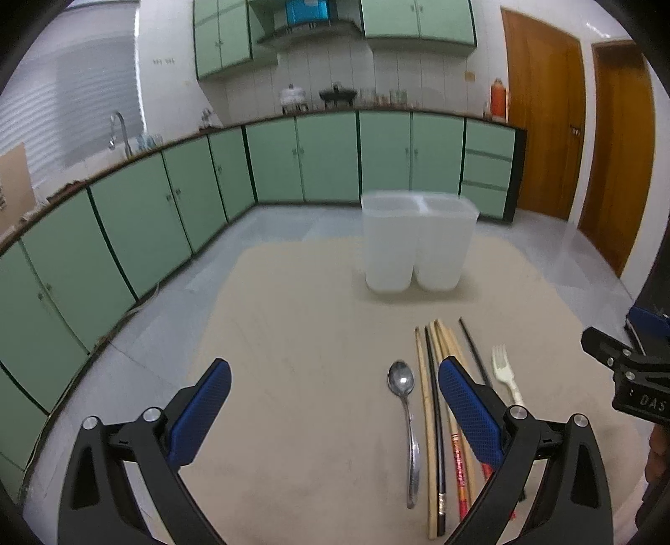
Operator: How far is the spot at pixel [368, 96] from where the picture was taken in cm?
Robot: about 147 cm
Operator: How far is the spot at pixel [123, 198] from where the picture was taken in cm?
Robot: about 92 cm
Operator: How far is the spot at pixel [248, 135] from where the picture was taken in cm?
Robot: about 176 cm
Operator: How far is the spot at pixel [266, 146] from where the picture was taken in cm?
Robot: about 180 cm
